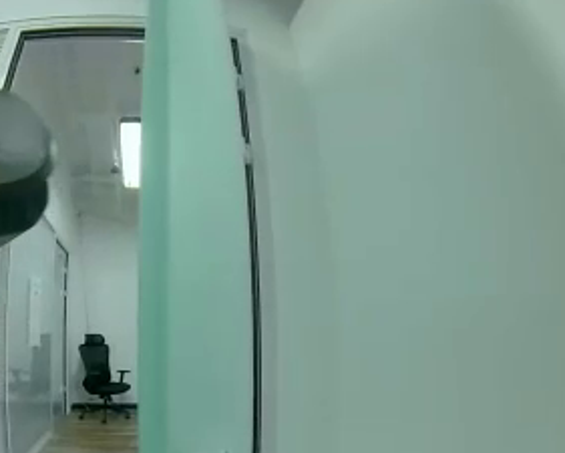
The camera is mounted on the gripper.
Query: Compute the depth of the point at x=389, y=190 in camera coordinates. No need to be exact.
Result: 840 mm
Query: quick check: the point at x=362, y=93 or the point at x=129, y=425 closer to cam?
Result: the point at x=362, y=93
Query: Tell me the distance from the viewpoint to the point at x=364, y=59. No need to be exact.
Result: 938 mm
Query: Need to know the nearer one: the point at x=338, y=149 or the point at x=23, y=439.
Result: the point at x=338, y=149
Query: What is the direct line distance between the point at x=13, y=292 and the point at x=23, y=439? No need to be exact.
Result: 1116 mm
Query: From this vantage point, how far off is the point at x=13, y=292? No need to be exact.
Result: 1442 mm
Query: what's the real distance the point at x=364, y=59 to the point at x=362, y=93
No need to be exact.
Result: 106 mm
